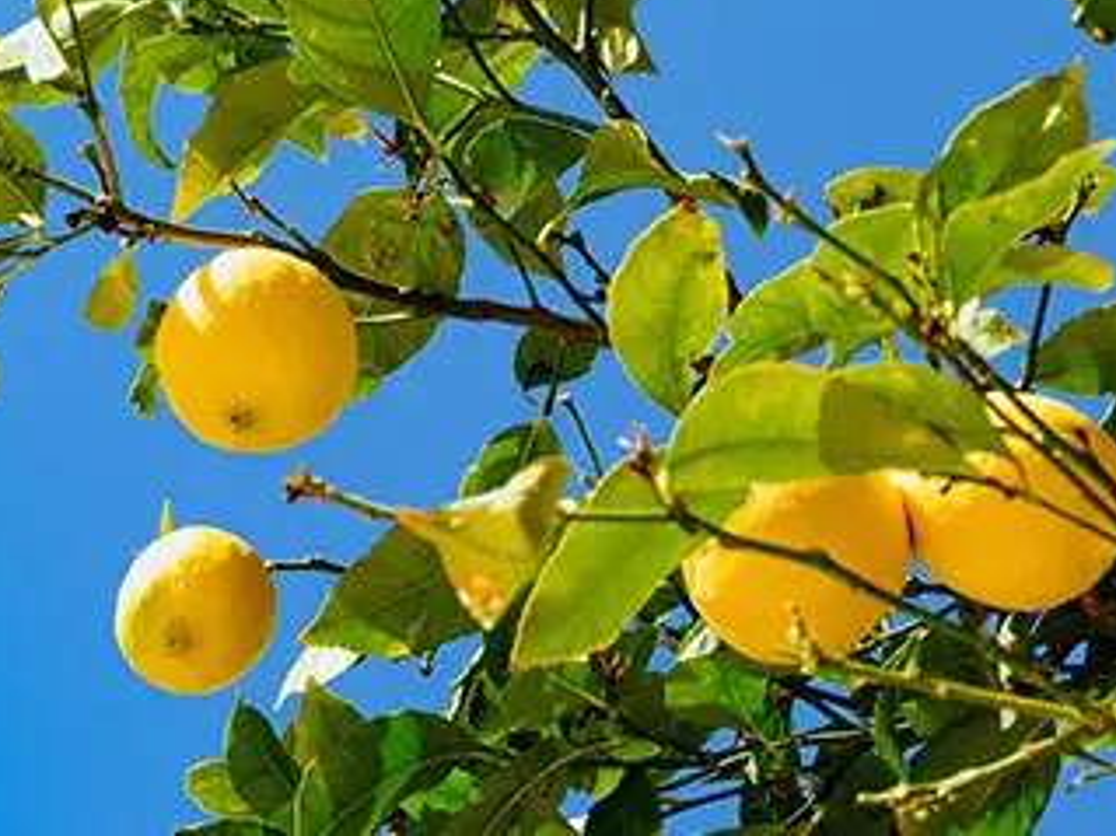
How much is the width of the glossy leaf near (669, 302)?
I'd say 0.04 m.
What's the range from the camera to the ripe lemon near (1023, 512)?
Somewhere near 1.23 m.
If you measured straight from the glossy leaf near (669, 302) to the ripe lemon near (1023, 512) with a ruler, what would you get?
About 0.13 m apart.
